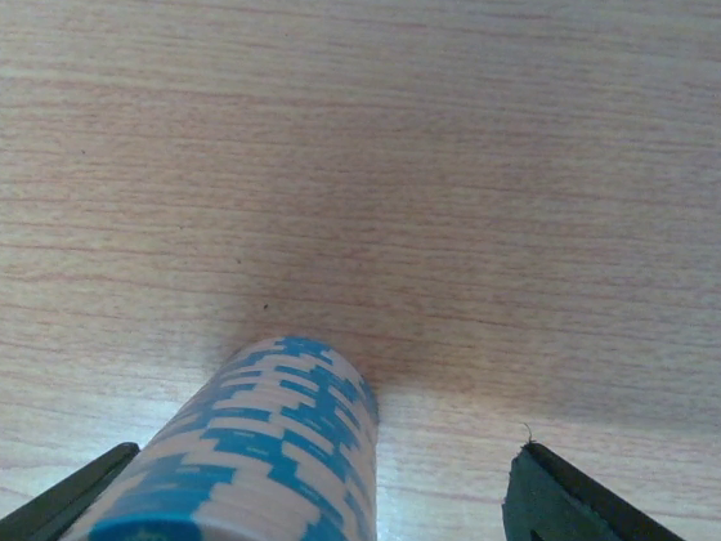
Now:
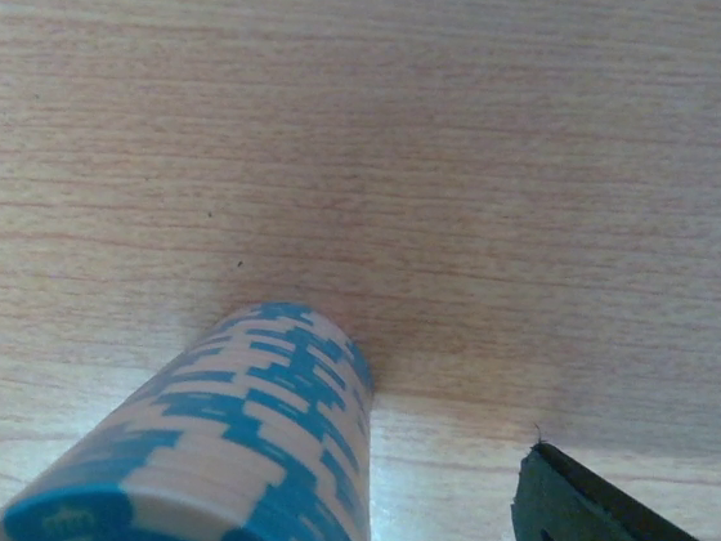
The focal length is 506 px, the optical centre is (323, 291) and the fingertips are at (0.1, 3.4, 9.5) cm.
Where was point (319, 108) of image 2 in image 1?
[342, 167]
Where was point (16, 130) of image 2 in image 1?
[63, 182]
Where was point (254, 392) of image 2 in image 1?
[289, 433]
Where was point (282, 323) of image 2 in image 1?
[305, 361]
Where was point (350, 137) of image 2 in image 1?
[370, 193]
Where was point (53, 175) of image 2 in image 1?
[95, 223]
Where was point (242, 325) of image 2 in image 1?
[269, 360]
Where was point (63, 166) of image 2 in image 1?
[105, 215]
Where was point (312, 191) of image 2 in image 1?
[333, 241]
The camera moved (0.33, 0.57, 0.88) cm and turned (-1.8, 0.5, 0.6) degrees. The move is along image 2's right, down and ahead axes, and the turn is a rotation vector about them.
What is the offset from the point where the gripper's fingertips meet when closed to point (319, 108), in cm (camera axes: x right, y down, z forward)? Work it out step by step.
Match in image 1: (342, 167)
Lens distortion: small
Corrected for the turn = (342, 167) rotated by (1.8, -0.5, -0.6) degrees = (336, 150)
Shift in y = 150 - 108 = 42 px
Pixels from centre = 150 - 291 = -141 px
Depth = (focal length · move down - pixels from centre · move ahead) / shift = (506 · 0.57 - (-141) · 0.88) / 42 = (288.42 - (-124.08)) / 42 = 412.5 / 42 = 9.8 cm
Right of the camera = (x - centre x) · depth / focal length = (319 - 323) · 9.8 / 506 = -0.1 cm
Down from the camera = (y - centre y) · depth / focal length = (108 - 291) · 9.8 / 506 = -3.5 cm
Offset = (right, down, depth) - fingertips = (-0.1, -3.5, 9.8) - (0.1, 3.4, 9.5) = (-0.2, -6.9, 0.3) cm
Between the fingers? no
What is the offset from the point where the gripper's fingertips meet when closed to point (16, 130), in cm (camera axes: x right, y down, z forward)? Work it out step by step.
Match in image 1: (63, 182)
Lens distortion: small
Corrected for the turn = (63, 182) rotated by (1.8, -0.5, -0.6) degrees = (54, 168)
Shift in x = 54 - 16 = 38 px
Pixels from centre = 54 - 323 = -269 px
Depth = (focal length · move right - pixels from centre · move ahead) / shift = (506 · 0.33 - (-269) · 0.88) / 38 = (166.98 - (-236.72)) / 38 = 403.7 / 38 = 10.6 cm
Right of the camera = (x - centre x) · depth / focal length = (16 - 323) · 10.6 / 506 = -6.4 cm
Down from the camera = (y - centre y) · depth / focal length = (130 - 291) · 10.6 / 506 = -3.4 cm
Offset = (right, down, depth) - fingertips = (-6.4, -3.4, 10.6) - (0.1, 3.4, 9.5) = (-6.5, -6.8, 1.1) cm
Between the fingers? no
